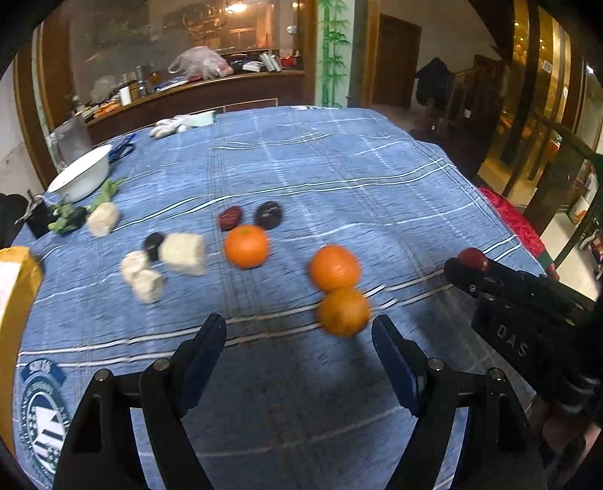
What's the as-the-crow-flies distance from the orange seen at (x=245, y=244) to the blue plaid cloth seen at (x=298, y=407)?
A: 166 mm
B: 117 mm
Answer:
B: 117 mm
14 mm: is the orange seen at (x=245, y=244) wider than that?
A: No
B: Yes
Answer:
B: Yes
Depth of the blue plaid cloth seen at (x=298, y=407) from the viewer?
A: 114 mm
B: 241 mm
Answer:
A: 114 mm
